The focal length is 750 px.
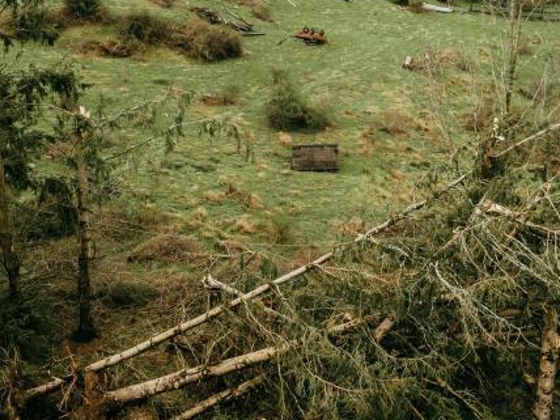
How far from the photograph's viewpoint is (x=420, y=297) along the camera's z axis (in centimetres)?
1021

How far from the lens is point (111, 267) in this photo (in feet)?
47.9

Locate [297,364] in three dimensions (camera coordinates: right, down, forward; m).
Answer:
(0.25, 2.04, 10.12)

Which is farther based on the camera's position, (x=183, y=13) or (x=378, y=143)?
(x=183, y=13)

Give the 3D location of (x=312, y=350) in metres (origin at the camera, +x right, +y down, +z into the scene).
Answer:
(0.44, 1.84, 10.03)

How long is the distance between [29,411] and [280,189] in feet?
28.0

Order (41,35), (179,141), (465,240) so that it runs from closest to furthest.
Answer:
(465,240) → (41,35) → (179,141)

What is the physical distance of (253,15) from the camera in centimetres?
3224

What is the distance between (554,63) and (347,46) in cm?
1078

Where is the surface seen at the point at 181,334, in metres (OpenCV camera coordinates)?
(-1.44, 1.83, 11.42)

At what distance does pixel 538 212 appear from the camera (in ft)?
31.4

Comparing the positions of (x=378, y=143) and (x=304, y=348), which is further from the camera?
(x=378, y=143)

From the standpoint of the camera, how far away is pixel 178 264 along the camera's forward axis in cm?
1482

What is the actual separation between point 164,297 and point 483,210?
6374 millimetres

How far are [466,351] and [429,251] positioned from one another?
4.76ft

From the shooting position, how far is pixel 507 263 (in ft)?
31.8

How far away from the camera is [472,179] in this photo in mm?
10510

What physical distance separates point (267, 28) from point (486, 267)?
2351 cm

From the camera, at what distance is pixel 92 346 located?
41.7ft

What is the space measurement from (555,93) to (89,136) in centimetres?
1125

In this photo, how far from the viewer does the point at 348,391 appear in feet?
31.6

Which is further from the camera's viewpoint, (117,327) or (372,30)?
(372,30)

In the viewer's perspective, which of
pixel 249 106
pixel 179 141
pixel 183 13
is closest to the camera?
pixel 179 141
